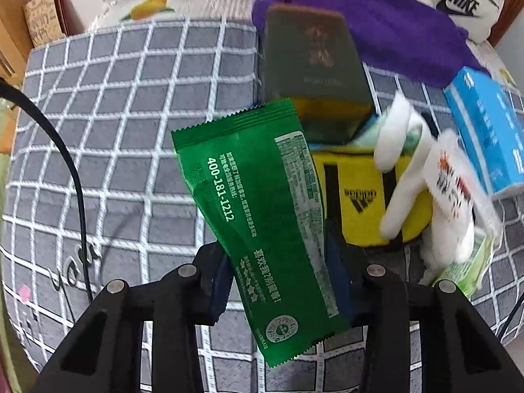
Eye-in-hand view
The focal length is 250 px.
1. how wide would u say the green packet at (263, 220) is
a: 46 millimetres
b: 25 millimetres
a
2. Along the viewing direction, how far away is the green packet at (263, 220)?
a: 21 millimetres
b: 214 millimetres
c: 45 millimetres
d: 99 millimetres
d
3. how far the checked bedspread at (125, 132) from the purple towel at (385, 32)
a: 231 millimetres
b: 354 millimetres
b
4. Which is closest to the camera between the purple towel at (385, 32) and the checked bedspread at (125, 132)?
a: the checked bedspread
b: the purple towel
a
